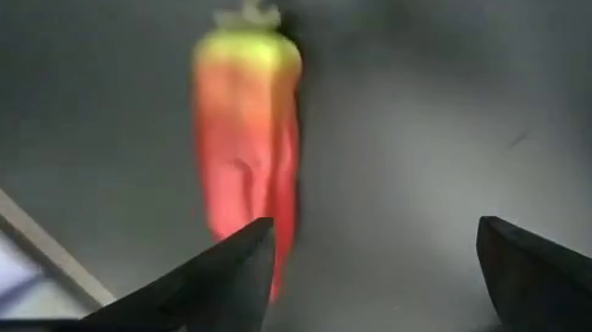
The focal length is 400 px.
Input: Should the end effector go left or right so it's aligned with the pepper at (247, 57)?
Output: left
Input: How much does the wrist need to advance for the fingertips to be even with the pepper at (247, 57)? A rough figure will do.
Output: approx. 0.05 m
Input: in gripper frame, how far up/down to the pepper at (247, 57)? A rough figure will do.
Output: 0.04 m up
